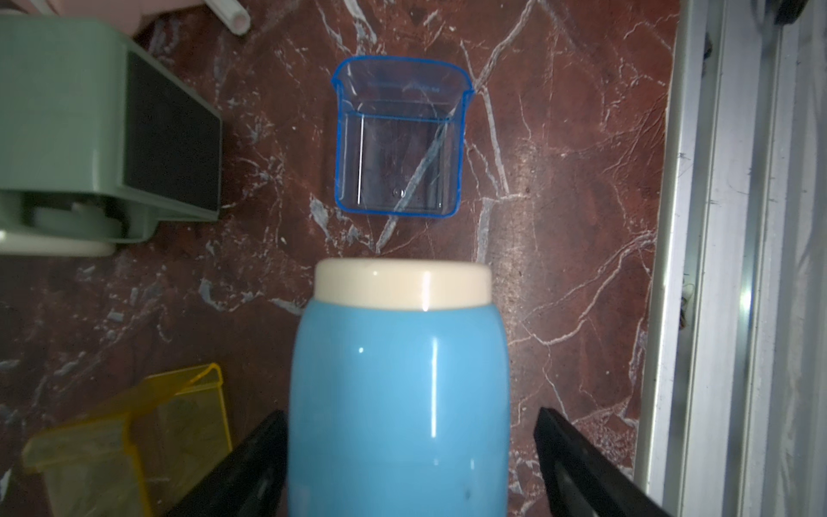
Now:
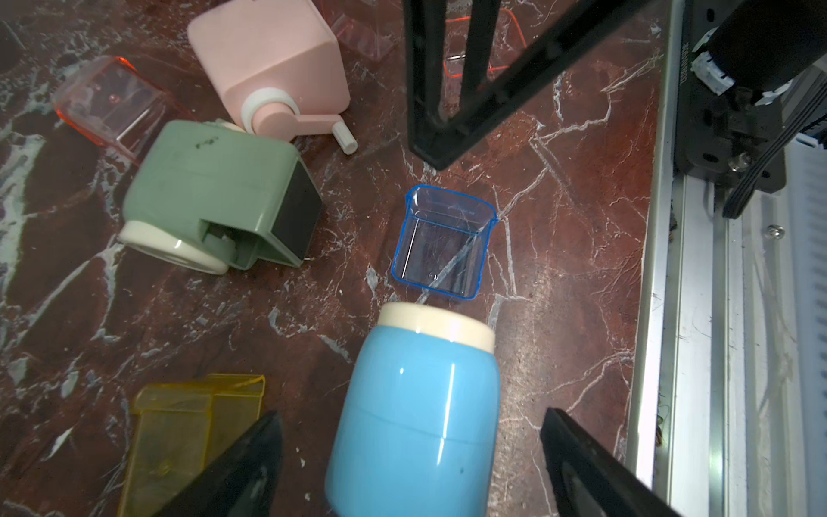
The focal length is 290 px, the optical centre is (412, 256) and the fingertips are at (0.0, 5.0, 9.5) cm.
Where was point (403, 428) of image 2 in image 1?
[373, 464]
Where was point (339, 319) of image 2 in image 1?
[290, 275]
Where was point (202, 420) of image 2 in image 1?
[125, 458]
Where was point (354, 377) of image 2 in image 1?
[292, 392]
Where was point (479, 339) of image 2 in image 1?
[469, 292]
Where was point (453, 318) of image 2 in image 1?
[425, 271]
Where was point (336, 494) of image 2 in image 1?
out of view
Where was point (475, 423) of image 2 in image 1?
[479, 420]
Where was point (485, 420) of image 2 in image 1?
[492, 408]
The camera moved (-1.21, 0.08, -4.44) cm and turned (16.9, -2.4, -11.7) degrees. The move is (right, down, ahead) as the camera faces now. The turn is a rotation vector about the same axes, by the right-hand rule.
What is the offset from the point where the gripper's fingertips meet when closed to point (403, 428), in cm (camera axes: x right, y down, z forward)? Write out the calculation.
Same point in image 1: (373, 464)
Lens distortion: small
Without the rotation = (373, 464) rotated by (-16.9, 2.4, 11.7) degrees = (310, 613)
Shift in y = 613 - 428 = 185 px
Pixels from centre = 613 - 256 = 357 px
Depth = (focal length · move down - pixels from centre · move ahead) / shift = (290 · 0.08 - 357 · (-4.44)) / 185 = (23.2 - (-1585.08)) / 185 = 1608.28 / 185 = 8.7 cm
Right of the camera ≈ -0.3 cm
Down from the camera ≈ 4.8 cm
Offset = (right, down, depth) - fingertips = (-0.3, 4.8, 8.7) - (0.0, 5.0, 9.5) = (-0.3, -0.2, -0.8) cm
Would the fingertips close on that exact spot? yes
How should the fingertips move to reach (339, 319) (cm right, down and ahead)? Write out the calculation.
Same point in image 1: (290, 275)
Lens distortion: small
Without the rotation = (290, 275) rotated by (-16.9, 2.4, 11.7) degrees = (288, 338)
Shift in x = 288 - 339 = -51 px
Pixels from centre = 288 - 412 = -124 px
Depth = (focal length · move right - pixels from centre · move ahead) / shift = (290 · (-1.21) - (-124) · (-4.44)) / (-51) = (-350.9 - 550.56) / (-51) = -901.46 / (-51) = 17.7 cm
Right of the camera ≈ -4.5 cm
Down from the camera ≈ 3.6 cm
Offset = (right, down, depth) - fingertips = (-4.5, 3.6, 17.7) - (0.0, 5.0, 9.5) = (-4.5, -1.4, 8.2) cm
Would the fingertips close on that exact spot? no
